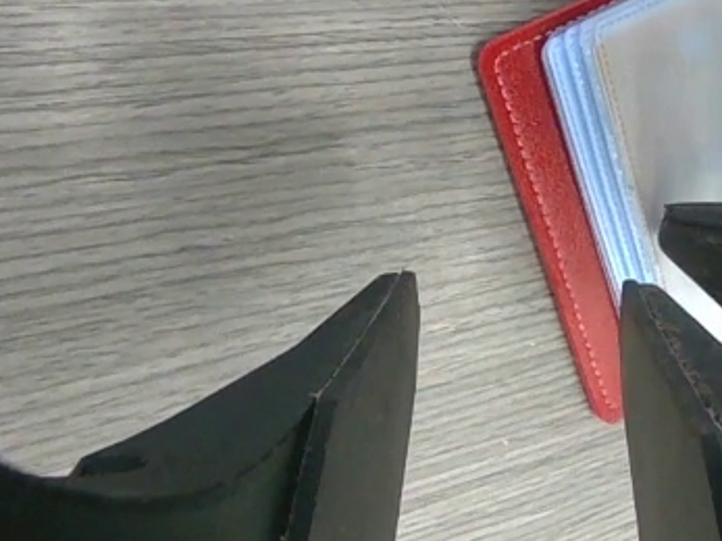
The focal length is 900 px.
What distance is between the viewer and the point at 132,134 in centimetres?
17.1

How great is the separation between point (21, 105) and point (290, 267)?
0.188 feet

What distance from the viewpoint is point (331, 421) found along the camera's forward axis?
0.090 m

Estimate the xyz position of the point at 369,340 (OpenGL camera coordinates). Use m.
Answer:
(0.002, -0.009, -0.115)

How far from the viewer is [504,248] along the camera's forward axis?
20.6cm

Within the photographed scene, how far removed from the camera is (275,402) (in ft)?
0.317

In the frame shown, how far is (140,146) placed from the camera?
0.172 metres

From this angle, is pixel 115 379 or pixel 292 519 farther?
pixel 115 379

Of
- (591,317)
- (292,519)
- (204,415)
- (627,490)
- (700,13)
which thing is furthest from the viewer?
(627,490)

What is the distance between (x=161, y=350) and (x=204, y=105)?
48 millimetres

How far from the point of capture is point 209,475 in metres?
0.075

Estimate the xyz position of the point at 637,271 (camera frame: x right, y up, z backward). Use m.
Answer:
(0.066, -0.001, -0.209)

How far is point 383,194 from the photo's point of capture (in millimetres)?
191

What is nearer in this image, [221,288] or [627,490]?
[221,288]

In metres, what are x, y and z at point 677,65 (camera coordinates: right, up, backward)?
(0.073, 0.048, -0.197)

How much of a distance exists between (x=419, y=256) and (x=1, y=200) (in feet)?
0.265

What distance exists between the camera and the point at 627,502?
0.799ft

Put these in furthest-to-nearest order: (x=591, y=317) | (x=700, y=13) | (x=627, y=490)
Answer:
1. (x=627, y=490)
2. (x=591, y=317)
3. (x=700, y=13)

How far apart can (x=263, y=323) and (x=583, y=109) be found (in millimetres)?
83

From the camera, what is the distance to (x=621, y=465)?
23.9cm

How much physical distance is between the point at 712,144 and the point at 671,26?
0.106 ft

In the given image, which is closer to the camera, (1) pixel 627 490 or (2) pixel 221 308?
(2) pixel 221 308

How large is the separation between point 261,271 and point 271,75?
0.128ft
